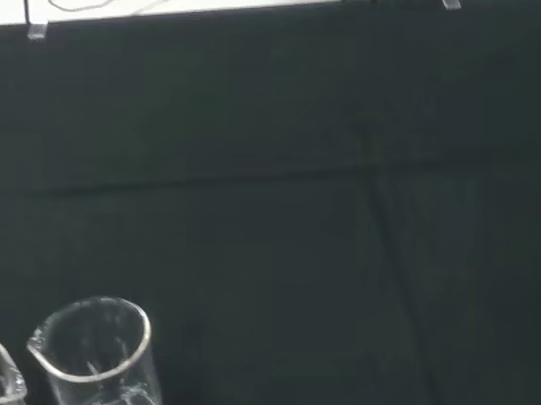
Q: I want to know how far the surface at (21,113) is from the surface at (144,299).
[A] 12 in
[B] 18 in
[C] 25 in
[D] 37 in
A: A
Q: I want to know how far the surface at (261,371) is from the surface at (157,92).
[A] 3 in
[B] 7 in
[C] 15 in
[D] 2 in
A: C
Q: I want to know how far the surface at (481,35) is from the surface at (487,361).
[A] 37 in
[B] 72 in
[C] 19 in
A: C
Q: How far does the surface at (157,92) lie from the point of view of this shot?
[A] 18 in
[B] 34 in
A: B
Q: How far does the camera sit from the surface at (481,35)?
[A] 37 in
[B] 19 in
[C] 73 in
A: A
